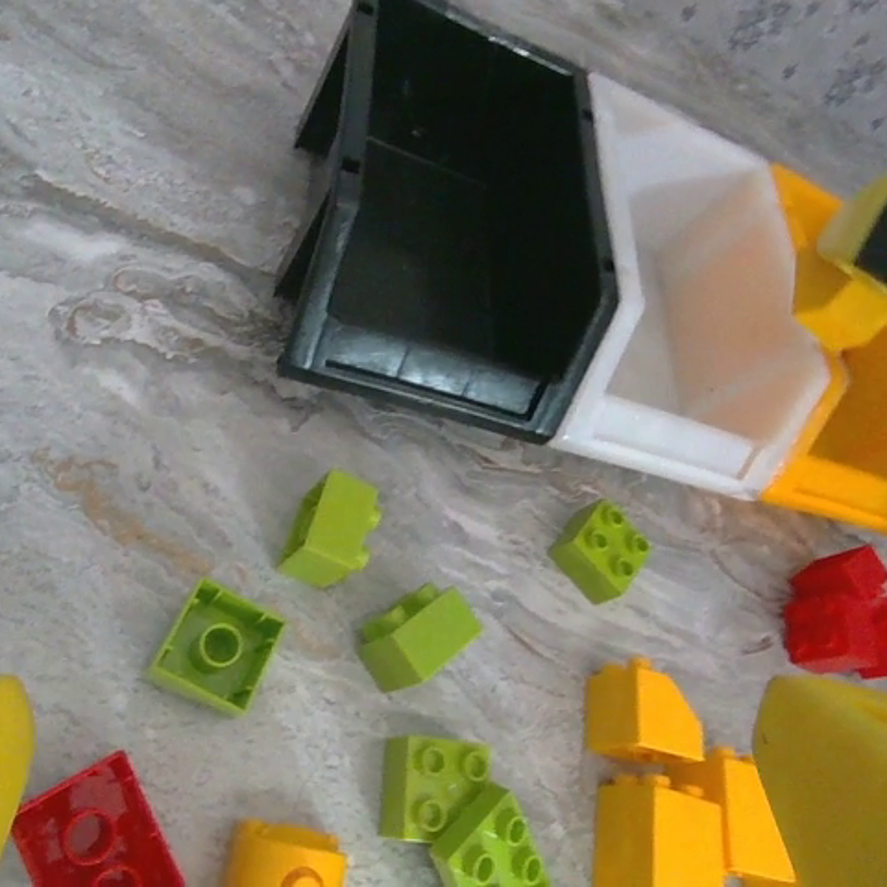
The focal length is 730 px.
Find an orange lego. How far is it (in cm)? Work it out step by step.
Position in the image: (642, 719)
Edges: (586, 710), (692, 710)
Size in pixels = 692 - 586 = 106 px
True size ~ 4.0 cm
Depth = focal length * true size / size in pixels = 730 * 4.0 / 106 = 27.5 cm
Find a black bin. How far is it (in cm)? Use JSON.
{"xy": [449, 272], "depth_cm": 36.0}
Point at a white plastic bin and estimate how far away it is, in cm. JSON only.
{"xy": [703, 383], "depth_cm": 38.6}
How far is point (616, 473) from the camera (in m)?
0.357
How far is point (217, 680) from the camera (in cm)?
22.8
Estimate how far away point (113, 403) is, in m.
0.263
